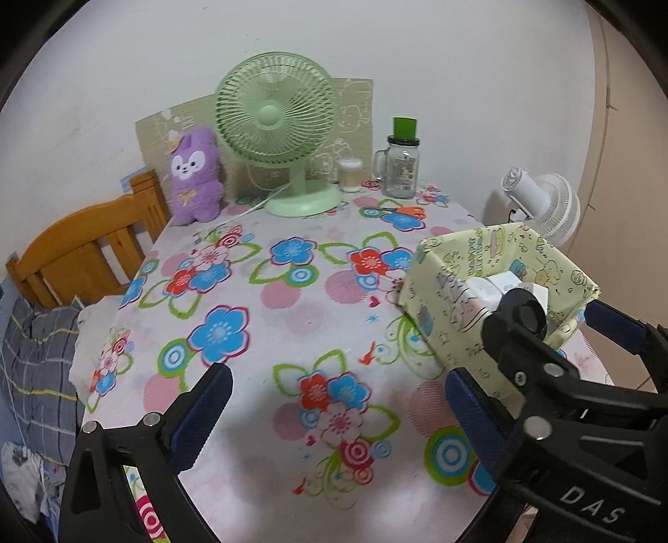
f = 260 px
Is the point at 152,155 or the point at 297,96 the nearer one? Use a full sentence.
Of the point at 152,155 and the point at 297,96, the one in front from the camera's view is the point at 297,96.

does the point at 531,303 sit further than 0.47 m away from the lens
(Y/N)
N

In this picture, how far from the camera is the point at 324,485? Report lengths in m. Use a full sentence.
In this image, the depth of the point at 324,485 is roughly 0.166 m.

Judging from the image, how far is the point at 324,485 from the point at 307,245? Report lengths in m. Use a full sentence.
Going straight from the point at 324,485 to the point at 307,245 covers 0.343 m.

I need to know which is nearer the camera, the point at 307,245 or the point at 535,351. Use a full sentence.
Weighing the point at 307,245 against the point at 535,351 for camera distance, the nearer is the point at 535,351.

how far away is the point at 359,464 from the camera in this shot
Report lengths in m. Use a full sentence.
The camera is separated from the point at 359,464 by 0.180 m.

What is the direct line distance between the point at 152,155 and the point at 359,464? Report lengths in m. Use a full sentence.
The distance of the point at 152,155 from the point at 359,464 is about 0.735 m.

